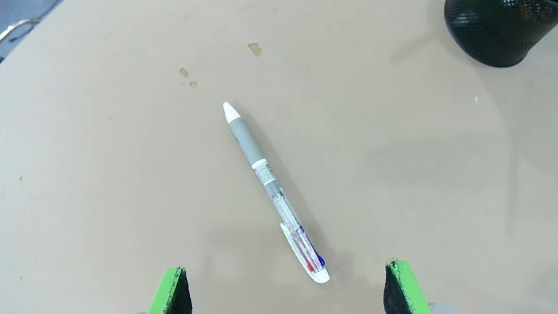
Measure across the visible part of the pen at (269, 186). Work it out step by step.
True size ≈ 14.1 cm
Opposite edges: (223, 104), (323, 282)
Apparent size = √((323 - 223)² + (282 - 104)²) = 204 px
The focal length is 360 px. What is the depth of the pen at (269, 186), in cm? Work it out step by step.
Distance = focal length × true size / apparent size = 360 × 14.1 / 204 = 24.9 cm
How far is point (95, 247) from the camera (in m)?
0.266
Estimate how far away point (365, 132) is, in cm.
24.6
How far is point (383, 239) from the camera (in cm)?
23.7
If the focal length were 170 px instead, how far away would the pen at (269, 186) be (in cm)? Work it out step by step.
Distance = focal length × true size / apparent size = 170 × 14.1 / 204 = 11.8 cm
